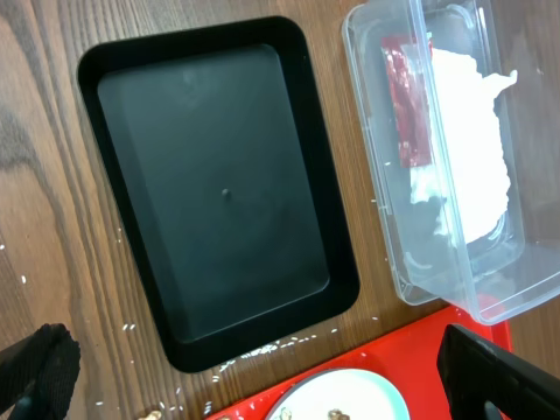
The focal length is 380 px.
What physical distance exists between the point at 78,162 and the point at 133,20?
0.422 ft

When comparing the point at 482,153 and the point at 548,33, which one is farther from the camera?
the point at 482,153

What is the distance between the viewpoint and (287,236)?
37.8 cm

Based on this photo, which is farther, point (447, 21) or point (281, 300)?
point (447, 21)

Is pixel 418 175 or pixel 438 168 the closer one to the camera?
pixel 438 168

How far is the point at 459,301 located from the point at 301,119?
0.22m

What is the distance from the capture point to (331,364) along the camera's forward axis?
0.41 meters

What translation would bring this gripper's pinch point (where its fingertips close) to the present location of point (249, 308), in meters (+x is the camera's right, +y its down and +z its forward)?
(-0.024, 0.063, 0.275)

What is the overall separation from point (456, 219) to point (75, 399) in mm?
360

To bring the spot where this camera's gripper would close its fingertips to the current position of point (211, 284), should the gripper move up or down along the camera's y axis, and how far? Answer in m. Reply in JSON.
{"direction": "down", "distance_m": 0.036}

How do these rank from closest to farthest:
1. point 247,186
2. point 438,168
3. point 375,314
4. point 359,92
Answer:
point 438,168
point 247,186
point 359,92
point 375,314

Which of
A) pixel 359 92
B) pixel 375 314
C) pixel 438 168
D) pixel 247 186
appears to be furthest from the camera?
pixel 375 314

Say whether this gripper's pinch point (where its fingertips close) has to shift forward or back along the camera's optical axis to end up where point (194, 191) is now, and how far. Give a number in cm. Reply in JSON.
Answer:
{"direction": "forward", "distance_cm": 24.6}

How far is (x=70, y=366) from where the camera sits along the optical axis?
0.09 metres

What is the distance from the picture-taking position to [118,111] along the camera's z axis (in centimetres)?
31.3

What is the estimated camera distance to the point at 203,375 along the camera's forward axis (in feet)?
1.17

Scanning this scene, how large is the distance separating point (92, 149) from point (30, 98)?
2.35 inches

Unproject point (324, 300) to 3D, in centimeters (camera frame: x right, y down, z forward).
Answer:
(4.5, 9.3, 39.1)

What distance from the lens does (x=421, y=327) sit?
0.45 meters

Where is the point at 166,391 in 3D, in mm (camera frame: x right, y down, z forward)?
(-106, 169, 344)

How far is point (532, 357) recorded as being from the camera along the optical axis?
0.52 metres

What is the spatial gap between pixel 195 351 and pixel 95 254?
4.99 inches

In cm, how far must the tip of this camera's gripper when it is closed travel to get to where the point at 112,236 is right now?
26.2

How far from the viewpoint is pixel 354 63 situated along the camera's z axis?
1.276 ft

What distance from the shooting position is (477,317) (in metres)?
0.34

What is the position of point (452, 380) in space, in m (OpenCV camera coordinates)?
(0.041, 0.041, 0.092)

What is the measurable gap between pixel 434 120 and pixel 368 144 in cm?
9.7
